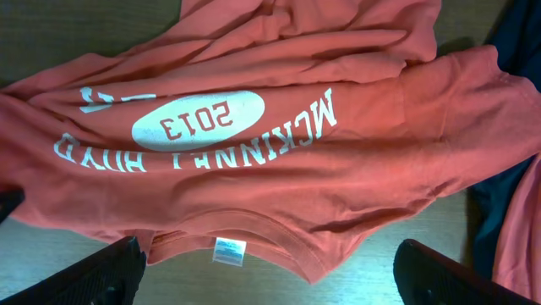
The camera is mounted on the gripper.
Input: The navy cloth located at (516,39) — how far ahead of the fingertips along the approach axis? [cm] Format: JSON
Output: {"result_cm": 26.9}
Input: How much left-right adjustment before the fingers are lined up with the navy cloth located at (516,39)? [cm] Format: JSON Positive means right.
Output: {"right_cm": 28.3}
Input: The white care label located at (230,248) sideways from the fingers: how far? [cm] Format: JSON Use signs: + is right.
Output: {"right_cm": -4.4}
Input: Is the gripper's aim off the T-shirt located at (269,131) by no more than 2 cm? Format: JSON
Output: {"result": false}
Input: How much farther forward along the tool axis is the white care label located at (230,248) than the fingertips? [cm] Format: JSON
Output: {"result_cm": 16.6}
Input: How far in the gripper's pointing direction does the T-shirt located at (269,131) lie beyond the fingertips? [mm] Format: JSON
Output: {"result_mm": 210}
